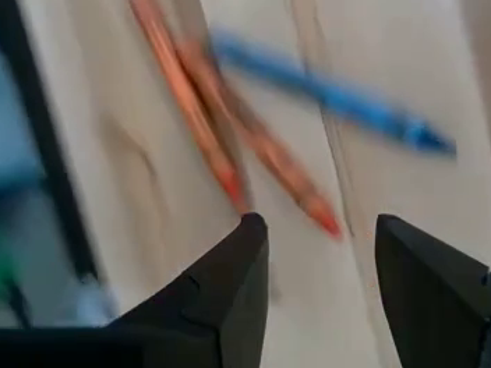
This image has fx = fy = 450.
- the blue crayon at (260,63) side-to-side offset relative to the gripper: 2.0cm left.
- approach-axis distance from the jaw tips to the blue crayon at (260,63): 7.1cm.
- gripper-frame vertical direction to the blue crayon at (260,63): Up.
